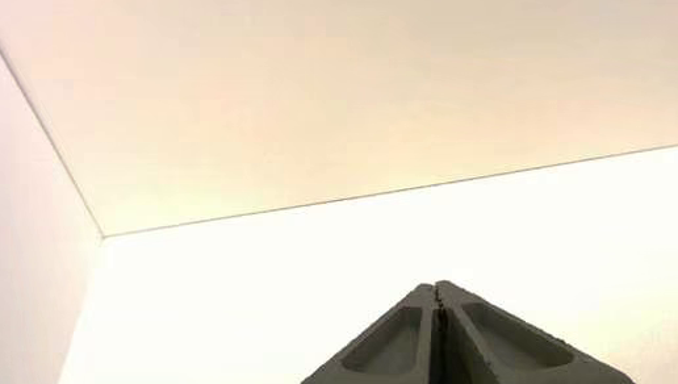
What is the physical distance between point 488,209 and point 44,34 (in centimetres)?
47.7

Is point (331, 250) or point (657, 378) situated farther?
point (331, 250)

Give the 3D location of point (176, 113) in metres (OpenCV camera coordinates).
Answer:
(-0.165, -0.081, 0.612)

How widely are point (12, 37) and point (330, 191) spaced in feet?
1.13

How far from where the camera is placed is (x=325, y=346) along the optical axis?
534mm

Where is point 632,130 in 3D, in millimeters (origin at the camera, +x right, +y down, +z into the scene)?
(356, -75, 658)

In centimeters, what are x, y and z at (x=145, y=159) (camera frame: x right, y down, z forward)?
(-20.7, -3.4, 64.3)

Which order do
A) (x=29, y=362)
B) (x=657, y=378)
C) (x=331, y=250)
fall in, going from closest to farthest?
(x=657, y=378) → (x=29, y=362) → (x=331, y=250)

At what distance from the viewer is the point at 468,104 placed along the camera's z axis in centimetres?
62.3

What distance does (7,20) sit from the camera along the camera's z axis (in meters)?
0.55

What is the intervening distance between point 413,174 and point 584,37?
24.1 centimetres

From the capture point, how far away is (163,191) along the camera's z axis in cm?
67.1

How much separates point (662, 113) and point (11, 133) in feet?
2.28

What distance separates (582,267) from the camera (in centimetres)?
55.4

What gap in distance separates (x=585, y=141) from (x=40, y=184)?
0.60 meters

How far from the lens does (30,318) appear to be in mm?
543

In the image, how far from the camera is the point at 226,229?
68.1cm

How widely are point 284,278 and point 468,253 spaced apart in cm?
19.6

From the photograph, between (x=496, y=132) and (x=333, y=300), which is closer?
(x=333, y=300)

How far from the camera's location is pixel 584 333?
49.8 centimetres

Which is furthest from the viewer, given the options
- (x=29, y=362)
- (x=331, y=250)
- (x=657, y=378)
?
(x=331, y=250)

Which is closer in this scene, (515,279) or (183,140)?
(515,279)

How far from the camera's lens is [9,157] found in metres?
0.56
